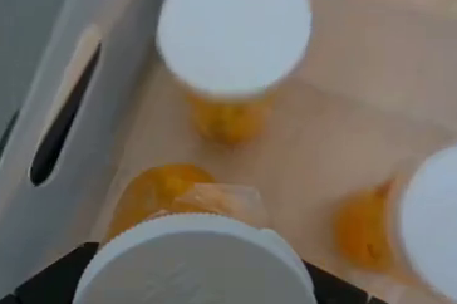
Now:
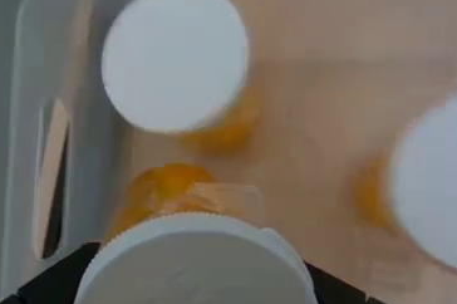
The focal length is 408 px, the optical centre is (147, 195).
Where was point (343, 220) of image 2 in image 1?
[315, 243]
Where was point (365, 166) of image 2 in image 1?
[349, 199]
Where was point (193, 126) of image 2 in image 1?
[234, 94]
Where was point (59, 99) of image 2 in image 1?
[95, 27]
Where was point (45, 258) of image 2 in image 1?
[32, 184]
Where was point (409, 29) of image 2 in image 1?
[421, 90]
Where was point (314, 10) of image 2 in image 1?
[345, 45]
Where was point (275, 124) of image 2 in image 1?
[280, 137]
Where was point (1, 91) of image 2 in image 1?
out of view
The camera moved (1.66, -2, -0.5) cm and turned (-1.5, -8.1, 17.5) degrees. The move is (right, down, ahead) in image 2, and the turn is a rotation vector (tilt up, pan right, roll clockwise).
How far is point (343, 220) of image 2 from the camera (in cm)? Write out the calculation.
In image 1: (315, 243)
Lens distortion: small
Corrected for the turn = (315, 243) rotated by (1.5, 8.1, -17.5) degrees = (392, 170)
Parallax in y = 170 - 220 = -50 px
Pixels from centre = 170 - 195 = -25 px
Depth = (focal length * move down - pixels from centre * move ahead) / parallax = (408 * (-2) - (-25) * (-0.5)) / (-50) = (-816 - 12.5) / (-50) = -828.5 / (-50) = 16.6 cm
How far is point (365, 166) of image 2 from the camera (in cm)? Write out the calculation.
In image 1: (349, 199)
Lens distortion: small
Corrected for the turn = (349, 199) rotated by (1.5, 8.1, -17.5) degrees = (416, 113)
Parallax in y = 113 - 166 = -53 px
Pixels from centre = 113 - 195 = -82 px
Depth = (focal length * move down - pixels from centre * move ahead) / parallax = (408 * (-2) - (-82) * (-0.5)) / (-53) = (-816 - 41) / (-53) = -857 / (-53) = 16.2 cm
